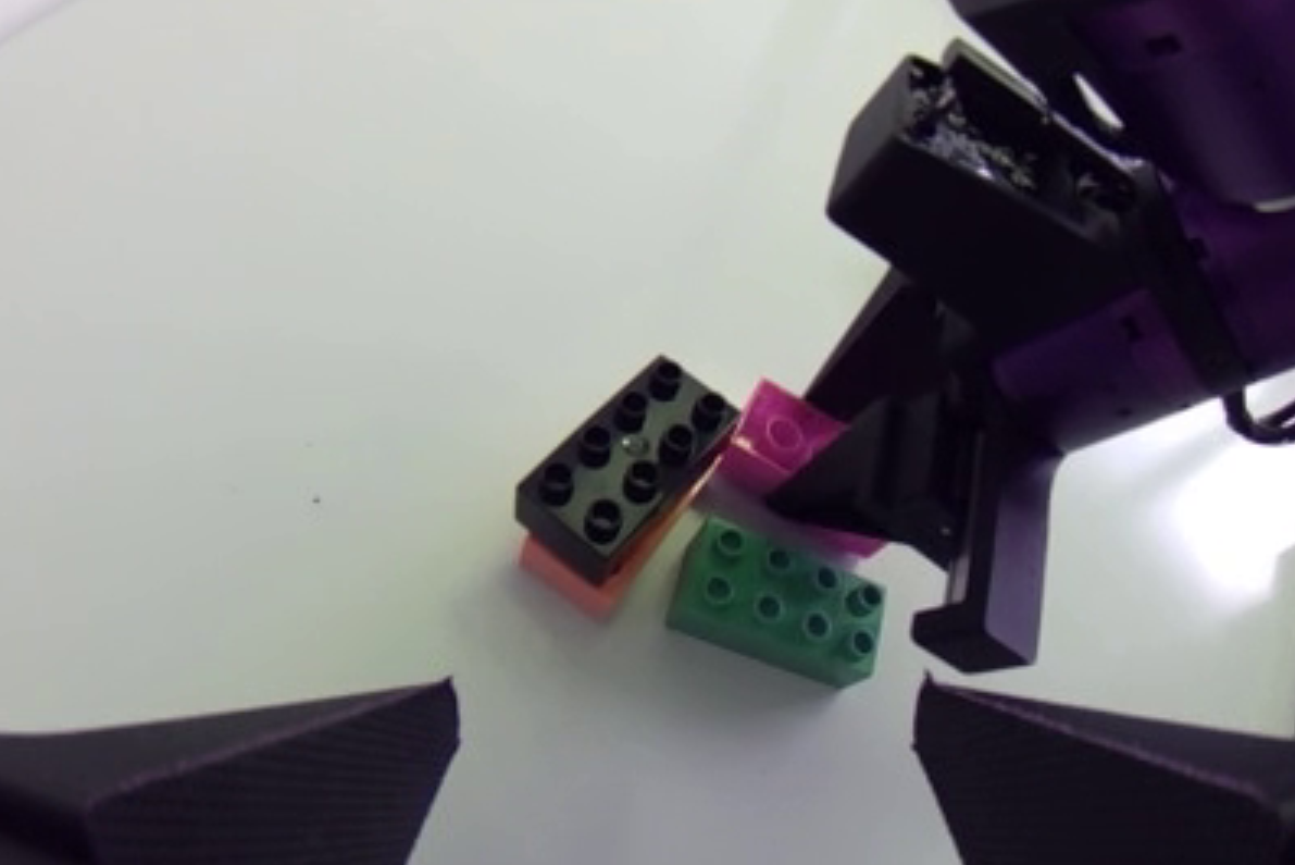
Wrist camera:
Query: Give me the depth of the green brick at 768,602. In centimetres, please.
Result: 21.8 cm
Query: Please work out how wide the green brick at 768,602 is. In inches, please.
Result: 1.4 in
